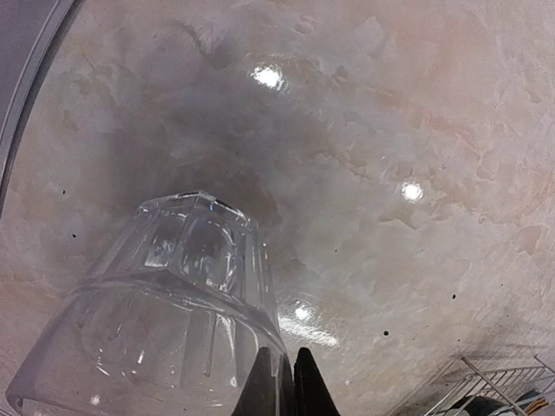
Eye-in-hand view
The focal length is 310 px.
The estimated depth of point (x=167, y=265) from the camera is 151 millimeters.
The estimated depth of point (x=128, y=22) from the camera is 105 millimeters.
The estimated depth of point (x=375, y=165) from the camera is 149 millimeters.
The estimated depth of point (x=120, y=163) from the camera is 130 millimeters.
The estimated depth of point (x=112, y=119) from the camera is 121 millimeters.
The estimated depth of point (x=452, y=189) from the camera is 162 millimeters.
